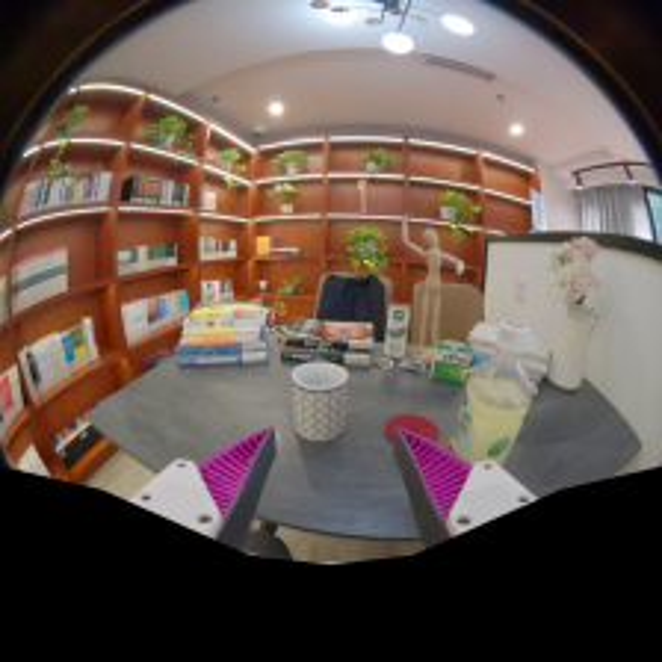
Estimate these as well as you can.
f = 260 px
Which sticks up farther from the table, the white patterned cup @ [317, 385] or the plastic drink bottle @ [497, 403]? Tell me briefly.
The one that's taller is the plastic drink bottle.

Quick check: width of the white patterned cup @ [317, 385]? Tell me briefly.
The white patterned cup @ [317, 385] measures 6.8 cm across.

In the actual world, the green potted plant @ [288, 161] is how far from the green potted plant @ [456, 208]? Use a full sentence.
The green potted plant @ [288, 161] and the green potted plant @ [456, 208] are 172.5 cm apart.

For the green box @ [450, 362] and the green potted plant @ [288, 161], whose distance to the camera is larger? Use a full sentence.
Between the green box @ [450, 362] and the green potted plant @ [288, 161], the greater distance from the camera belongs to the green potted plant.

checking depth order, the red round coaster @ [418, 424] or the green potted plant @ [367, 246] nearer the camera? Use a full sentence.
Comparing the red round coaster @ [418, 424] and the green potted plant @ [367, 246], the smaller distance from the camera belongs to the red round coaster.

